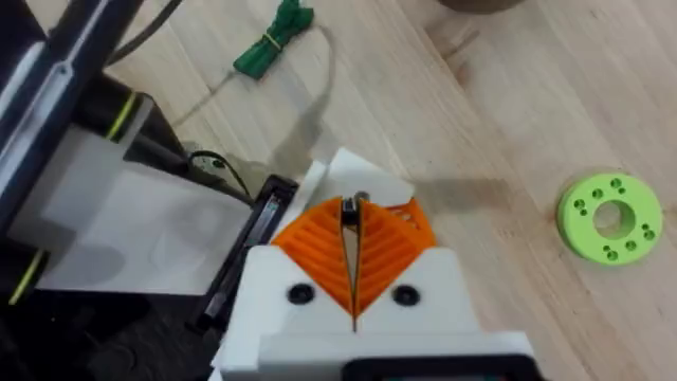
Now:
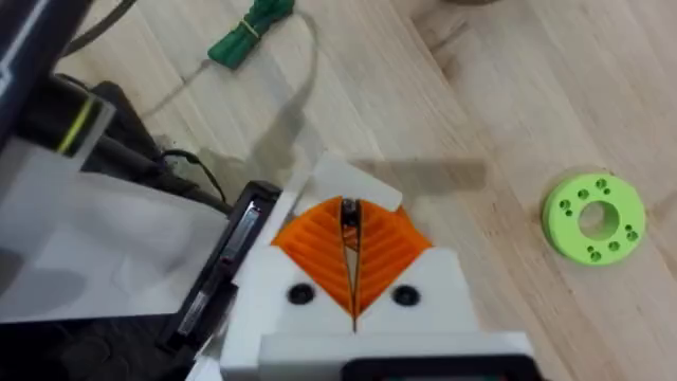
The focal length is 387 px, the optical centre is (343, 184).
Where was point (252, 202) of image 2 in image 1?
[273, 194]
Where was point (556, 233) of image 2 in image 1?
[572, 232]
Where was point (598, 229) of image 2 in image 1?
[614, 228]
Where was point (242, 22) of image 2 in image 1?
[265, 35]
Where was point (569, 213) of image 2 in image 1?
[584, 212]
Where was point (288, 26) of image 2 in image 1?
[307, 39]
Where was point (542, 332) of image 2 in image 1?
[559, 333]
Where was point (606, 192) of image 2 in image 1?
[621, 191]
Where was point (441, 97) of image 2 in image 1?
[454, 102]
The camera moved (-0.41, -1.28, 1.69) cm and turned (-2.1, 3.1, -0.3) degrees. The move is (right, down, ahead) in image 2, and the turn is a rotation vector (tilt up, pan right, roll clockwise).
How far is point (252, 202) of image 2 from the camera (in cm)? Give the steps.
In image 1: (273, 194)
Lens distortion: small
With the camera's turn undone = (273, 194) rotated by (2.1, -3.1, 0.3) degrees = (251, 179)
Parallax in y = 179 - 202 = -23 px
Pixels from centre = 179 - 184 = -5 px
Depth = (focal length * move down - pixels from centre * move ahead) / parallax = (387 * (-1.28) - (-5) * 1.69) / (-23) = (-495.36 - (-8.45)) / (-23) = -486.91 / (-23) = 21.2 cm
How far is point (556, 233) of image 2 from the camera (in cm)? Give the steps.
In image 1: (572, 232)
Lens distortion: small
With the camera's turn undone = (572, 232) rotated by (2.1, -3.1, 0.3) degrees = (544, 218)
Parallax in y = 218 - 233 = -15 px
Pixels from centre = 218 - 184 = 34 px
Depth = (focal length * move down - pixels from centre * move ahead) / parallax = (387 * (-1.28) - 34 * 1.69) / (-15) = (-495.36 - 57.46) / (-15) = -552.82 / (-15) = 36.9 cm
